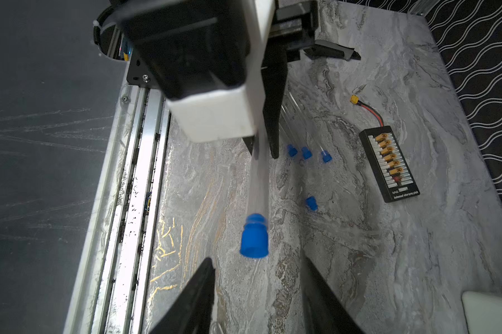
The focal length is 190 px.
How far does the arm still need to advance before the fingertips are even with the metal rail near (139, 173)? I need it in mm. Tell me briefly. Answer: 202 millimetres more.
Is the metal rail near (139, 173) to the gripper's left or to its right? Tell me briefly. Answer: From what I can see, left.
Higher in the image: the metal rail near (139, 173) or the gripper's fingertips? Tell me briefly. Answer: In the image, the metal rail near (139, 173) appears higher than the gripper's fingertips.
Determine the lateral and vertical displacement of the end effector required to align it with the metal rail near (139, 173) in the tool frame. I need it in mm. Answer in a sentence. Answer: Shift 198 millimetres left and 62 millimetres down.
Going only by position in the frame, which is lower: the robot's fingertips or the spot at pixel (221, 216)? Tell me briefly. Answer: In the frame, the robot's fingertips appear lower than the spot at pixel (221, 216).
